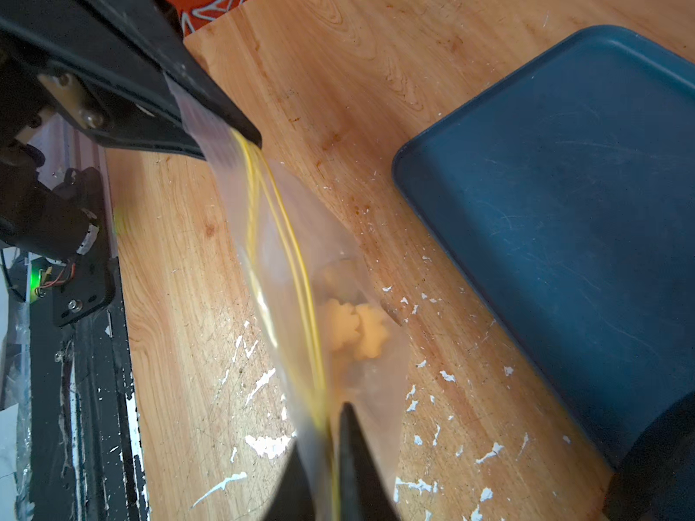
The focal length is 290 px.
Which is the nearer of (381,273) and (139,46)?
(139,46)

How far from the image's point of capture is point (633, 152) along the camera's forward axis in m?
0.269

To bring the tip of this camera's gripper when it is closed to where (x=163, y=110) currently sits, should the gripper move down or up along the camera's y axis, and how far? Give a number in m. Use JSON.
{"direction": "up", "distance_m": 0.099}

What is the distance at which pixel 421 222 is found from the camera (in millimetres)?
275

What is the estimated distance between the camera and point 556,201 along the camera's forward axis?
0.267m

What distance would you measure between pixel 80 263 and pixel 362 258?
334 mm

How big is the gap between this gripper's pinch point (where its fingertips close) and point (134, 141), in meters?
0.135

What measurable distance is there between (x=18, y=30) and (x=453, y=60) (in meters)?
0.377

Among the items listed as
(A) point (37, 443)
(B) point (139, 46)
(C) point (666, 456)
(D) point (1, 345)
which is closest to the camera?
(B) point (139, 46)

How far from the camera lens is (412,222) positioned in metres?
0.287

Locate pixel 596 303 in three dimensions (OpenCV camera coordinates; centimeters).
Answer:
(18.9, 3.0, 23.7)

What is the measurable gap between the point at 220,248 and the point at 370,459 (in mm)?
285

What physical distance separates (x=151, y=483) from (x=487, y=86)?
48.6 cm

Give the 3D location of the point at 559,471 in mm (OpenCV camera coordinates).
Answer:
(143, 133, 211)

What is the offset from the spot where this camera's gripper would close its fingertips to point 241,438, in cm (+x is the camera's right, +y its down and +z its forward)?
(-8.6, 9.3, 15.1)

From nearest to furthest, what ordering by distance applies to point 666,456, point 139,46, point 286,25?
1. point 139,46
2. point 666,456
3. point 286,25

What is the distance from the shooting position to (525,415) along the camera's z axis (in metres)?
0.224

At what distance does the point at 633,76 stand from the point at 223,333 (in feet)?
1.499

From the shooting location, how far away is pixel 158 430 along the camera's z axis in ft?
0.851

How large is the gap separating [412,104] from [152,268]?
34.1cm

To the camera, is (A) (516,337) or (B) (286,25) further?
(B) (286,25)

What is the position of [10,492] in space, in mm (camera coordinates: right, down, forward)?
(-319, 205, 260)

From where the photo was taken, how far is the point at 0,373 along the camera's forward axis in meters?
0.296

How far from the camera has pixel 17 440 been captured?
27.5 centimetres

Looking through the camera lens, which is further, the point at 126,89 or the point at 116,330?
the point at 116,330

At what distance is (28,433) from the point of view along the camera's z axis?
0.276 m

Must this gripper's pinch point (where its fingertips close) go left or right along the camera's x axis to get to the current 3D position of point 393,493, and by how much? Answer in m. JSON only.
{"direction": "right", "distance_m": 0.039}
